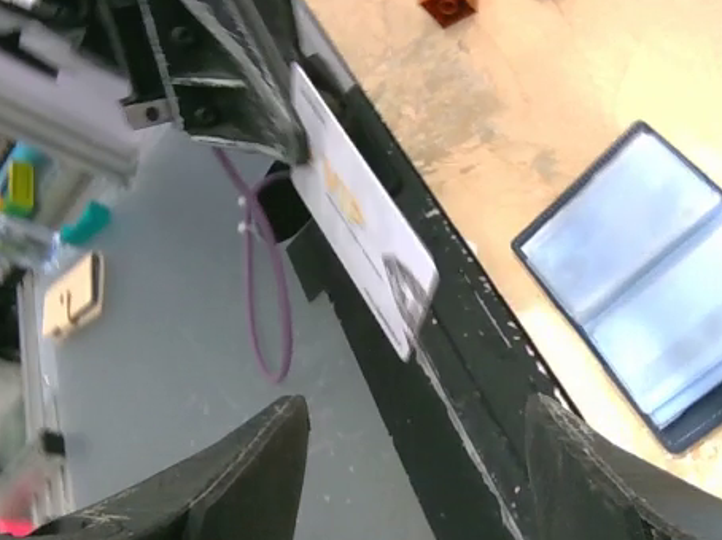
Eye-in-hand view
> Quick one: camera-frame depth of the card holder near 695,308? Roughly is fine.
Roughly 0.30 meters
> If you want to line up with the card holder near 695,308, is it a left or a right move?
Right
